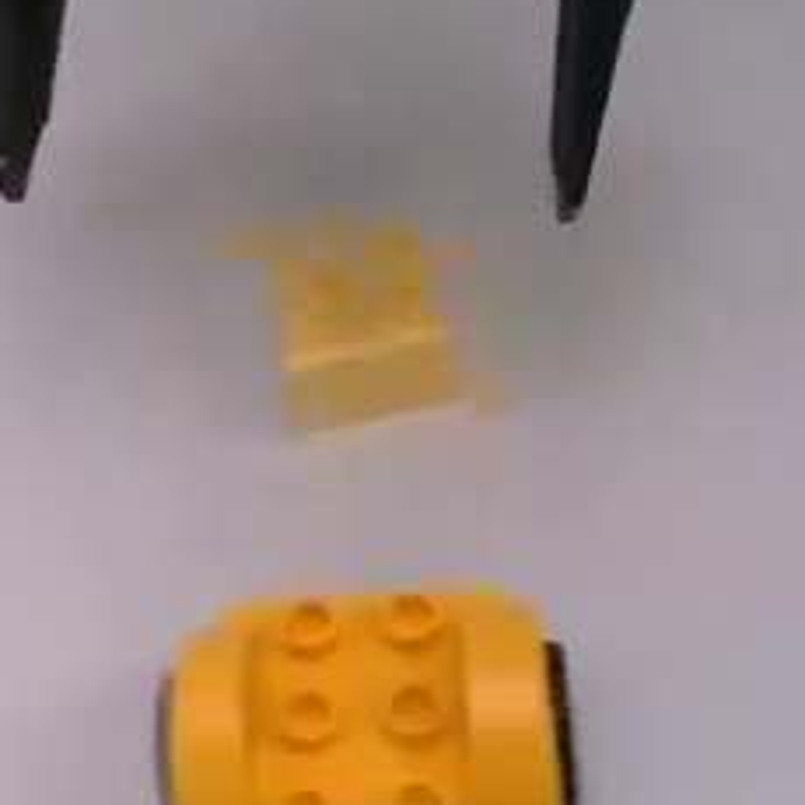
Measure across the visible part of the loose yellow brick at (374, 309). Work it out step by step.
Actual span: about 3.2 cm
Edge pixels: (276, 336), (435, 293)
Span in pixels = sqrt((435 - 276)^2 + (336 - 293)^2) = 165 px
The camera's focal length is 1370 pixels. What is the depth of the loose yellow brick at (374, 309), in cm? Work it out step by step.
Depth = focal length * actual span / span in pixels = 1370 * 3.2 / 165 = 26.6 cm
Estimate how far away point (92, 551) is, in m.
0.267
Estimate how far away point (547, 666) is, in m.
0.200
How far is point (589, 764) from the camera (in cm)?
21.6
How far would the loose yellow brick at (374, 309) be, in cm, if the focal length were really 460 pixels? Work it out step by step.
Depth = focal length * actual span / span in pixels = 460 * 3.2 / 165 = 8.9 cm
